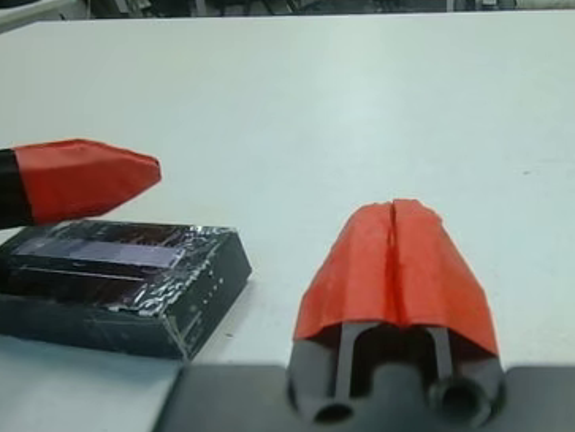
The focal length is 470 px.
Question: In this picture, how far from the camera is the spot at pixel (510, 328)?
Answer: Around 16.6 cm.

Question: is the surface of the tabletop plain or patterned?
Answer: plain

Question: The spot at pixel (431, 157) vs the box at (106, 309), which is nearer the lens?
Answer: The box at (106, 309).

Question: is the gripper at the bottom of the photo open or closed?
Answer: it's closed

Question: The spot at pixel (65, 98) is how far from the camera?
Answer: Around 53.0 cm.

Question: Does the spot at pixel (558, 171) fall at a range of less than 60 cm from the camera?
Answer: Yes.

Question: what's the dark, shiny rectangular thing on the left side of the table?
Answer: a black box

